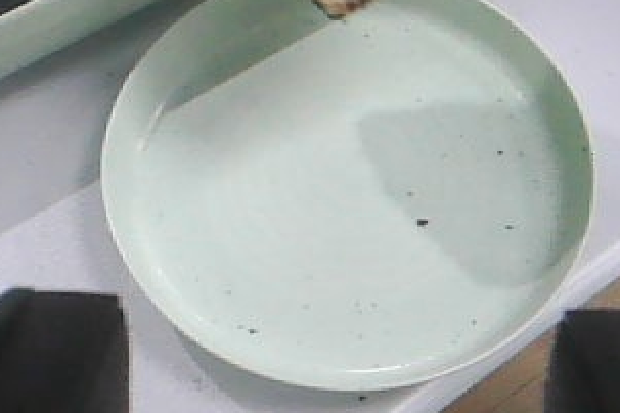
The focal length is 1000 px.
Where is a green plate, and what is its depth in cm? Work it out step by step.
Position in the image: (348, 203)
Edges: (102, 174), (591, 189)
Span in the image = √((591 − 102)² + (189 − 174)²) = 489 px
Real span ≈ 18.3 cm
Distance = focal length × real span ÷ span in the image = 1000 × 18.3 ÷ 489 = 37.4 cm
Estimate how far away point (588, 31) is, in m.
0.44
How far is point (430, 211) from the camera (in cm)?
38.4
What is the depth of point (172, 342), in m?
0.36
